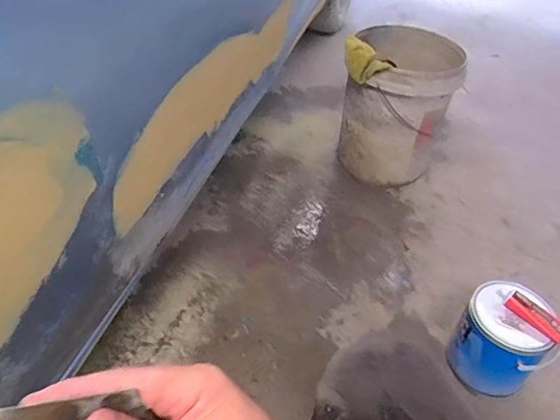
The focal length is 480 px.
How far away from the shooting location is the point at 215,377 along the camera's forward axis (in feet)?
0.778

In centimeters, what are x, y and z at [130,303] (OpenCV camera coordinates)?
(-31.9, 20.0, 102.5)

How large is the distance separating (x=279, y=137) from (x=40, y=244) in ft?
3.846

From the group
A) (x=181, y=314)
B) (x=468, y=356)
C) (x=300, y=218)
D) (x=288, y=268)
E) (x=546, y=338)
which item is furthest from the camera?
(x=300, y=218)

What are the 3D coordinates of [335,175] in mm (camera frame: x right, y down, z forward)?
(159, -100, 1393)

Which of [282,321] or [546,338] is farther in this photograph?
[282,321]

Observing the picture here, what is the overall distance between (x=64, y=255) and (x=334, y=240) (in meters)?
0.784

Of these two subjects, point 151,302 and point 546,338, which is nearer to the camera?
point 546,338

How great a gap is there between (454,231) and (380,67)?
0.440 meters

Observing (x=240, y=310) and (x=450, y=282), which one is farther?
(x=450, y=282)

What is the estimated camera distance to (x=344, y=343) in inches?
40.23

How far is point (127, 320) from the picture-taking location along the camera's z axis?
1005 millimetres

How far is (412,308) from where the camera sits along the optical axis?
1.085 m

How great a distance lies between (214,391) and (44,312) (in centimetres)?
35.8

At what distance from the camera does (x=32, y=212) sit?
1.436 feet

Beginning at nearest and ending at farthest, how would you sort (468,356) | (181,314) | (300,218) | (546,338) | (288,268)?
(546,338)
(468,356)
(181,314)
(288,268)
(300,218)

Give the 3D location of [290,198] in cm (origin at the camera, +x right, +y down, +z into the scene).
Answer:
(3.0, -3.1, 136.0)

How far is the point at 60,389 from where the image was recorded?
214 mm

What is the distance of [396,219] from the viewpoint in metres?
1.311

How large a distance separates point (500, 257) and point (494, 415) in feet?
1.258

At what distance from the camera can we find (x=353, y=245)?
1.212 m

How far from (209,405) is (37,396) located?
2.98 inches

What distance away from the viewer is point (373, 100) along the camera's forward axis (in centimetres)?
124.0
